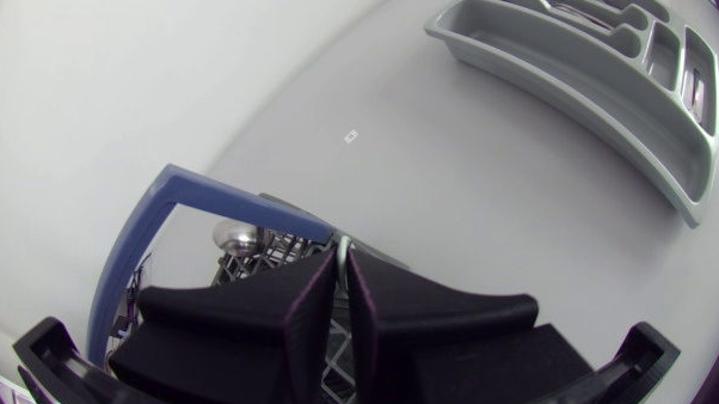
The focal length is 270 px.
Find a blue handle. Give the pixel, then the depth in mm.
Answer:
(143, 245), 78 mm

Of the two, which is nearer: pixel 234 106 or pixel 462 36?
pixel 462 36

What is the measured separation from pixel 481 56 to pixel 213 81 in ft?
1.585

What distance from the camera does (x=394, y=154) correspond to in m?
0.295

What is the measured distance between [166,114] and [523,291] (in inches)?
25.26

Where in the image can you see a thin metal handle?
(342, 240)

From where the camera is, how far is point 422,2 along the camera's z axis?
390 millimetres

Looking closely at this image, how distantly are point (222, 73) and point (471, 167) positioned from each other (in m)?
0.483

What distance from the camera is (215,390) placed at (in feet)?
0.100

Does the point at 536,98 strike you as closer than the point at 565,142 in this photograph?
No

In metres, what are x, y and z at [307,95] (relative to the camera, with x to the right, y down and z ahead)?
(-0.092, -0.190, 0.449)

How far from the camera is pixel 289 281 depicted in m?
0.066

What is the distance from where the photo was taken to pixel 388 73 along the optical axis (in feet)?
1.168

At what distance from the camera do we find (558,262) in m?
0.167

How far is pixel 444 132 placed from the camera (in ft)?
0.887

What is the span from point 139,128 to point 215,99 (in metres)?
0.190

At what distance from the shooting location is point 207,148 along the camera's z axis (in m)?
0.541

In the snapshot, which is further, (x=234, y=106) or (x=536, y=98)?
(x=234, y=106)

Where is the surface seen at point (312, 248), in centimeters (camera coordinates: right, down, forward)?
(-2.5, 2.5, 14.2)
